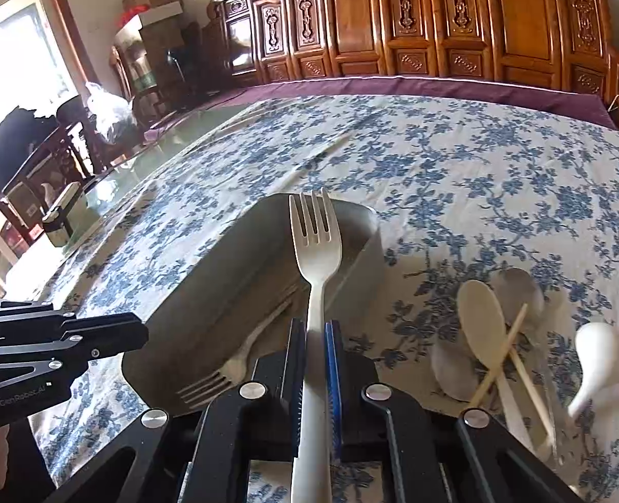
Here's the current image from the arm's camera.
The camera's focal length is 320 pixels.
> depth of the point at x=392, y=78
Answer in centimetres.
Approximately 104.3 cm
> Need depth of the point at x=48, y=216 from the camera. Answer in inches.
Approximately 18.4 in
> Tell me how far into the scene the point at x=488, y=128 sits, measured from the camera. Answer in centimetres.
Approximately 39.6 cm
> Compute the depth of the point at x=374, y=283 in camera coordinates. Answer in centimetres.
Approximately 23.6 cm
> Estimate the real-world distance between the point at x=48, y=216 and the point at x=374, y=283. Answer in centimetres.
Approximately 62.4 cm
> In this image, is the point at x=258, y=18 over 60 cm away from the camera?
Yes
